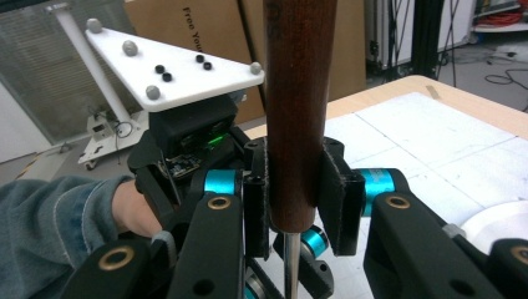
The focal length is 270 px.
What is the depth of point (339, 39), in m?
1.831
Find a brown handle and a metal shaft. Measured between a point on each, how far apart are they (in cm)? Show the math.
Brown handle: pixel (299, 20), depth ~ 6.9 cm
Metal shaft: pixel (292, 238), depth ~ 11.2 cm
Difference in the image plane ~ 7.0 cm
Depth difference = 11.2 - 6.9 = 4.3 cm
Total distance = sqrt(difference in the image plane**2 + depth difference**2) = sqrt(7.0**2 + 4.3**2) = 8.2 cm
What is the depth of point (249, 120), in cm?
204.0
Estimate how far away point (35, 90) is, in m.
2.308
